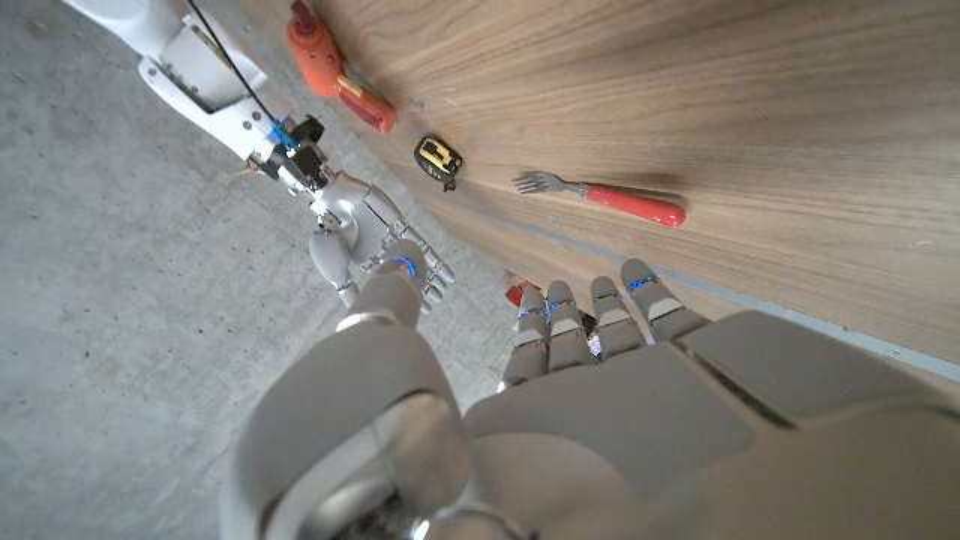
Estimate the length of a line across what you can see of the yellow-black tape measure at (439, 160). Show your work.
Physical span ≈ 6.5 cm
Edges: (420, 141), (455, 176)
Span in pixels = √((455 - 420)² + (176 - 141)²) = 49 px
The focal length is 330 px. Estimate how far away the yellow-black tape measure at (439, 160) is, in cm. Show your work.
Depth = focal length × physical span / span in pixels = 330 × 6.5 / 49 = 43.8 cm
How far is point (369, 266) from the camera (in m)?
0.442
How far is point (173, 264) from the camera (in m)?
0.726
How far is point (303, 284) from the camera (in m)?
0.883
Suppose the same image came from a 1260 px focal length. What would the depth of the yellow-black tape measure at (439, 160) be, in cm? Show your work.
Depth = focal length × physical span / span in pixels = 1260 × 6.5 / 49 = 167.1 cm
